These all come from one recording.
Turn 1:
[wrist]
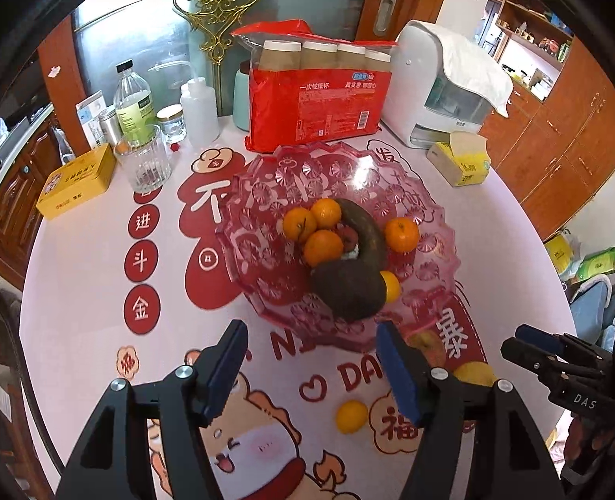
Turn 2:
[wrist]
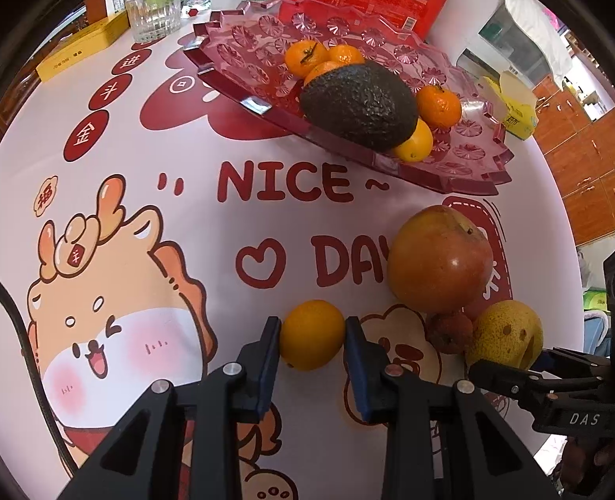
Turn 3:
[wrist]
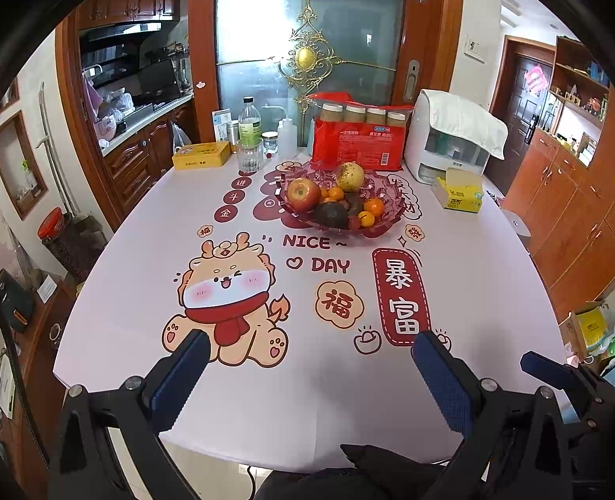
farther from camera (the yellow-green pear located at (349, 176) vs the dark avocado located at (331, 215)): the yellow-green pear
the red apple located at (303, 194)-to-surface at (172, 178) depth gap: 20 cm
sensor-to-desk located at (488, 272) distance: 45 cm
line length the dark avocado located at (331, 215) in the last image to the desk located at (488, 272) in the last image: 39 cm
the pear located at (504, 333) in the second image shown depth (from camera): 11 cm
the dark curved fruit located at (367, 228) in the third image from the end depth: 29 cm
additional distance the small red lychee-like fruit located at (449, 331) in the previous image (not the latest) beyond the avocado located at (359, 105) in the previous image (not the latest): 3 cm
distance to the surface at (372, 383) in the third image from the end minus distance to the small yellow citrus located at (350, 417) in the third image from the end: 4 cm
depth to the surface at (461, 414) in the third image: 6 cm
